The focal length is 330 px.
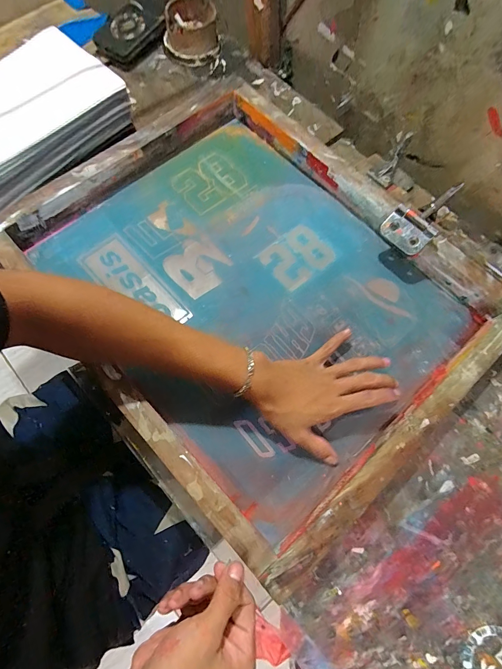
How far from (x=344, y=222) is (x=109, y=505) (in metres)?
0.514

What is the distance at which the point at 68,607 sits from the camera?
1.014ft

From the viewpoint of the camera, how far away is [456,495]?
14.98 inches

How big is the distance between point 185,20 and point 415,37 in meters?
0.400

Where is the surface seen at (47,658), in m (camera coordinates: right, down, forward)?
(-0.201, 0.320, 0.276)

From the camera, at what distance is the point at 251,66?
2.149ft

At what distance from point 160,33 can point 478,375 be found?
0.762 meters

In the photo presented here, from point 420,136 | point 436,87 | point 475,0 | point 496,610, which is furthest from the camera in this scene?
point 420,136

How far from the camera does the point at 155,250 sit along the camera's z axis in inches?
18.88

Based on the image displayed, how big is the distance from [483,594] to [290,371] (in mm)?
309

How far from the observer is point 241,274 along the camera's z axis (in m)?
0.473

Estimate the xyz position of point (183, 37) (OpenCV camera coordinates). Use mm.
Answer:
(-119, -494, 628)

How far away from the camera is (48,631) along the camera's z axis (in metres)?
0.288

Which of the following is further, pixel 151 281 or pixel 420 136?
pixel 420 136

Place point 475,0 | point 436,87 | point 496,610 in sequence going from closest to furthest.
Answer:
point 496,610
point 475,0
point 436,87

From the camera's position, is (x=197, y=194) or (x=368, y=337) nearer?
(x=368, y=337)

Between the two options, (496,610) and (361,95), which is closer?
(496,610)

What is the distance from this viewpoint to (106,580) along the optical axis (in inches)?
13.62

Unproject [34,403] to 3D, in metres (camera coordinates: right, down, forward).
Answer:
(-0.294, 0.096, 0.422)

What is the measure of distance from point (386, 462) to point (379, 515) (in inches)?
2.73

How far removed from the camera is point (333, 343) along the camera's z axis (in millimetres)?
417

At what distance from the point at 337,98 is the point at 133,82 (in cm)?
35.4

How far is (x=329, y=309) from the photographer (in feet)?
1.521
